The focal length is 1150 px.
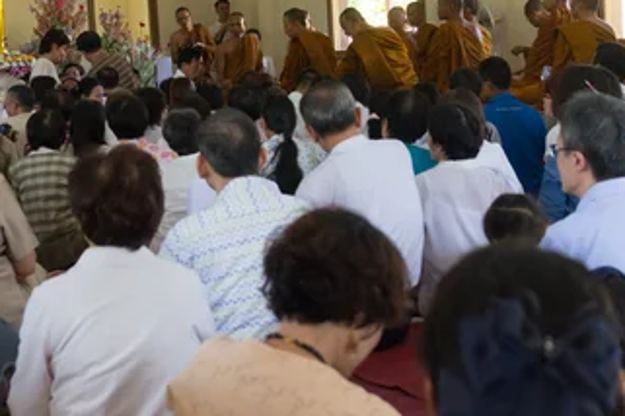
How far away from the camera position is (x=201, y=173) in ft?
11.0

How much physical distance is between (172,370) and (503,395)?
52.2 inches

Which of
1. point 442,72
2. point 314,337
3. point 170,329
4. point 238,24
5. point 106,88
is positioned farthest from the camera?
point 238,24

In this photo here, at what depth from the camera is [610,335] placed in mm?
1116

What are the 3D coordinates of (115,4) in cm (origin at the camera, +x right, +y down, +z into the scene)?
(-262, -271, 1509)

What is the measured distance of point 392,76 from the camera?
893 centimetres

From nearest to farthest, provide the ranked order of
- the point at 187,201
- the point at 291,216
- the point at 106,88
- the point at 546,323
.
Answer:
the point at 546,323
the point at 291,216
the point at 187,201
the point at 106,88

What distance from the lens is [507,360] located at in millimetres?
1076

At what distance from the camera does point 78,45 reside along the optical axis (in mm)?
8175

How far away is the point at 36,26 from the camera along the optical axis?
41.1 ft

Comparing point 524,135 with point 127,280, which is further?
point 524,135

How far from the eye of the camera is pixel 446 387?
44.0 inches

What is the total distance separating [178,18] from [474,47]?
4.81m

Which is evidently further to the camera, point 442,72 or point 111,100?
point 442,72

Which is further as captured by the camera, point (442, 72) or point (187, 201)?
point (442, 72)

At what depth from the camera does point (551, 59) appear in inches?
331

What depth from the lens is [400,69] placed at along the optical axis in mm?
8992

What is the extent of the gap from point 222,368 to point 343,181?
2208 mm

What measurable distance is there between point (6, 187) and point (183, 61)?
6.27 metres

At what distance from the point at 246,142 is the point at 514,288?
2.17 metres

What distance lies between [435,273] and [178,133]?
43.8 inches

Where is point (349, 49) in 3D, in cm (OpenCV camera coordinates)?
(29, -126, 909)

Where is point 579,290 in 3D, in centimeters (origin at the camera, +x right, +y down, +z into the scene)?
(26, 8, 113)
